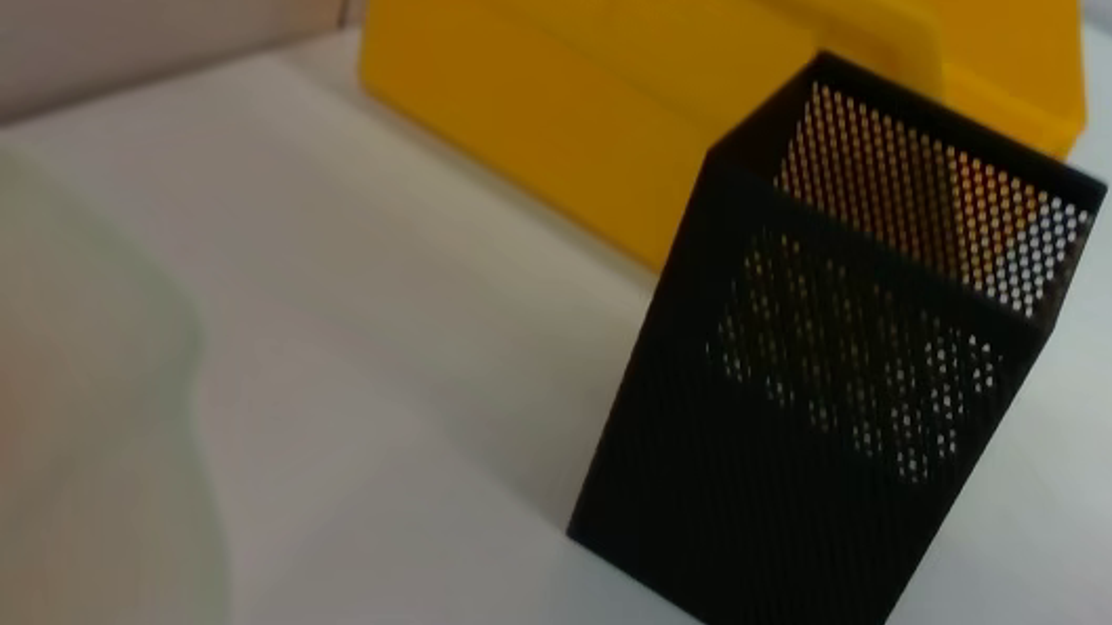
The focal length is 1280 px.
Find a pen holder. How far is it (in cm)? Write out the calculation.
Pixel: (867, 278)
Endpoints: (659, 286), (985, 443)
Size in pixels = √((985 − 659)² + (443 − 286)²) = 362 px
Real size ≈ 6.9 cm
Distance from the camera = focal length × real size / size in pixels = 1280 × 6.9 / 362 = 24.4 cm
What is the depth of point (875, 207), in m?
0.310
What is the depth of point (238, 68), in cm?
42.4
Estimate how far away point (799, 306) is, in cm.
24.7
